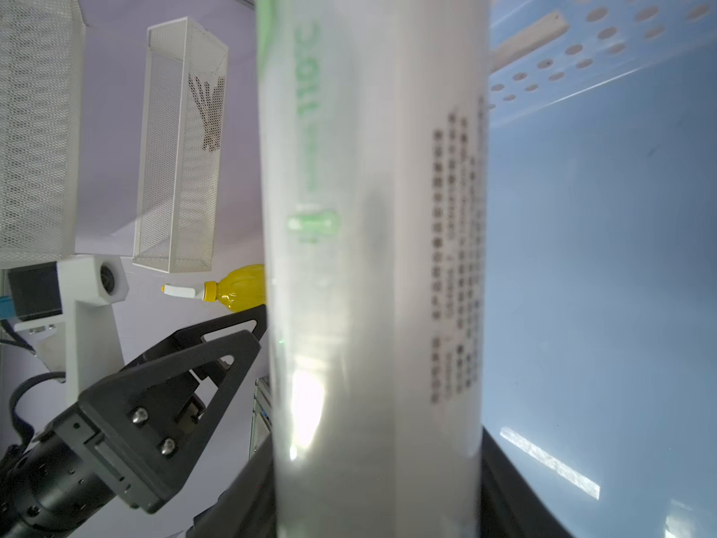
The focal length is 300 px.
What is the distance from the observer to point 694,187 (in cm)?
14.0

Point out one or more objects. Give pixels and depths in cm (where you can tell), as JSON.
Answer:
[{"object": "held roll", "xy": [369, 233]}, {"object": "yellow spray bottle", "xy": [239, 289], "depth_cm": 50.2}]

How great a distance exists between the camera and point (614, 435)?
0.544ft

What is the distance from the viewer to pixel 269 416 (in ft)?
2.03

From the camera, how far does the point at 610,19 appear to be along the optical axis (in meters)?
0.14

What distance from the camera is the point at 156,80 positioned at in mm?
497

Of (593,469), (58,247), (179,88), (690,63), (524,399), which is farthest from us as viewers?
(179,88)

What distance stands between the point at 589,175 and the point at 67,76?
0.59m

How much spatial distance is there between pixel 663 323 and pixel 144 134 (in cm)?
65.5

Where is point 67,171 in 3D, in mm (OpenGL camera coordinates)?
(-396, 125, -433)

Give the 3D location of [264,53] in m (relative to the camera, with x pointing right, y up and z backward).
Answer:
(-0.019, 0.042, -0.063)

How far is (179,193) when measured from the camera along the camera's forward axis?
0.43m

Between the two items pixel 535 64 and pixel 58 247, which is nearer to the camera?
pixel 535 64

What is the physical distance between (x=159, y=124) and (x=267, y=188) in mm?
574

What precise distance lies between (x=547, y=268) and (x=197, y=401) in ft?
0.79

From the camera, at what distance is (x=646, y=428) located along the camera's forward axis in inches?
6.06

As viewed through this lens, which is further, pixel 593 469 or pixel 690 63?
pixel 593 469

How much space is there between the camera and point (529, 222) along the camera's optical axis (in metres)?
0.21
